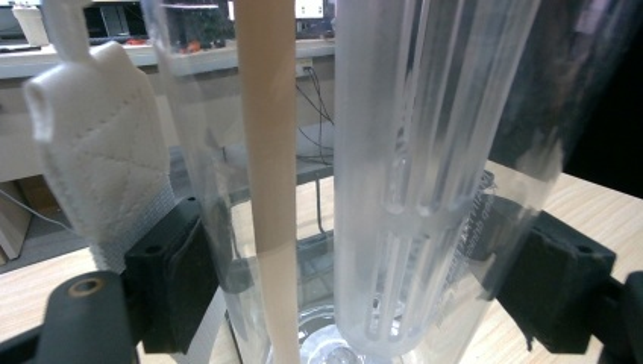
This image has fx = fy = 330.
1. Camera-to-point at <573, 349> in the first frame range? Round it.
7 cm
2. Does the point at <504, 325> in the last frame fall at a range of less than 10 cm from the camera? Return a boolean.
false
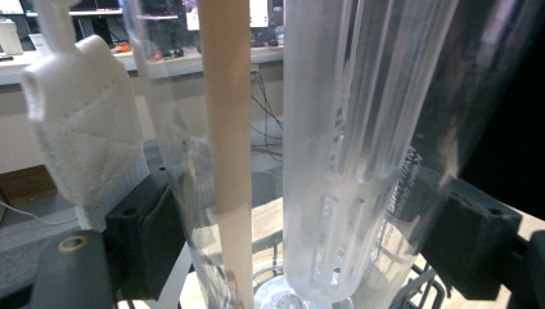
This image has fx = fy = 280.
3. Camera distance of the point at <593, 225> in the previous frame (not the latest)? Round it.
36 cm
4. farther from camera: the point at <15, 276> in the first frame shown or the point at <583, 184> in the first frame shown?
the point at <583, 184> in the first frame shown
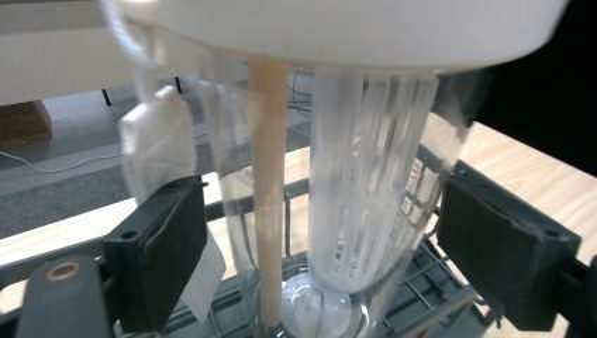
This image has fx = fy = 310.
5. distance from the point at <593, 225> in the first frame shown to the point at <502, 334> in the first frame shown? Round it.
21 cm
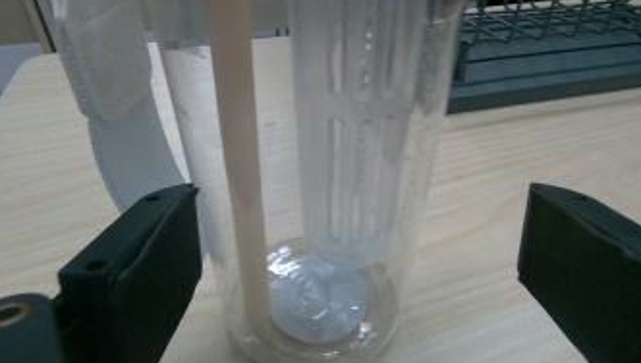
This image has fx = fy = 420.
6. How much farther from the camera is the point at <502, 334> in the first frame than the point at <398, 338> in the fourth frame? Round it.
8 cm
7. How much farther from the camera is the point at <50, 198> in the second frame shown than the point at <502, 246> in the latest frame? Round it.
131 cm
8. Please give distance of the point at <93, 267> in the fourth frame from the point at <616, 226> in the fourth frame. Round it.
9 cm
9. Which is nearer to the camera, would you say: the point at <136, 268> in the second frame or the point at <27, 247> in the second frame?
the point at <136, 268> in the second frame
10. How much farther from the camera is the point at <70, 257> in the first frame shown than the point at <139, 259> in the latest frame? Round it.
27 cm
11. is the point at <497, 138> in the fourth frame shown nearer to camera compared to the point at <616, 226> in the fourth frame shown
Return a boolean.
false
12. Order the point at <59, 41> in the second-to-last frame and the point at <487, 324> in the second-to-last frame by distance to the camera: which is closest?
the point at <487, 324> in the second-to-last frame
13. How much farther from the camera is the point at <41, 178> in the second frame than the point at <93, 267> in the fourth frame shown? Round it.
146 cm
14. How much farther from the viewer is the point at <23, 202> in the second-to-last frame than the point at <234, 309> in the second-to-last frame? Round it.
96 cm
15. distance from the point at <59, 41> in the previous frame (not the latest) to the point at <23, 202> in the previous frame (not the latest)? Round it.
62 cm
